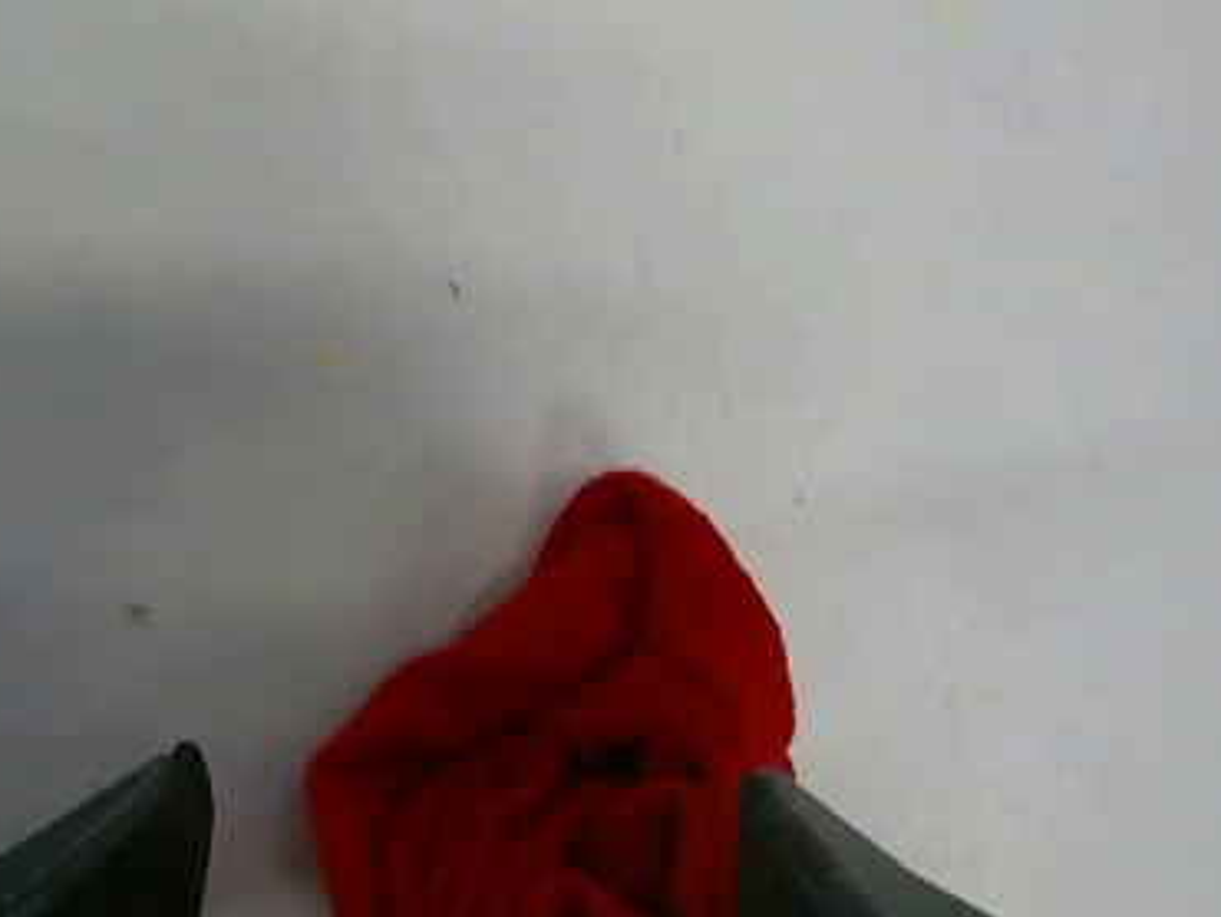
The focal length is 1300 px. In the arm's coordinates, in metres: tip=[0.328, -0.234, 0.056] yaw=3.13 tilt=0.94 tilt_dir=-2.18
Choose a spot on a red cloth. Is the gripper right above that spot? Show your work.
Red cloth: pixel (523, 809)
Spot straight below the gripper: (295, 725)
Offset right in the image ≈ 0.023 m
Offset up in the image ≈ -0.011 m
Image right, in the arm's axes = (cos(yaw), sin(yaw)) = (cos(3.13), sin(3.13)) = (-1.000, 0.012)
Image up, in the arm's axes = (-sin(yaw), cos(yaw)) = (-0.012, -1.000)
Move = offset right × image right + offset up × image up = 0.023 × (-1.000, 0.012) + (-0.011) × (-0.012, -1.000) = (-0.023, 0.011) m
New position = tip + move = (0.328, -0.234) + (-0.023, 0.011) = (0.305, -0.223) m
Length of the move = √((-0.023)² + 0.011²) = 0.025 m
Lined up (within 0.02 m)? 0.025 ≥ 0.02, so no
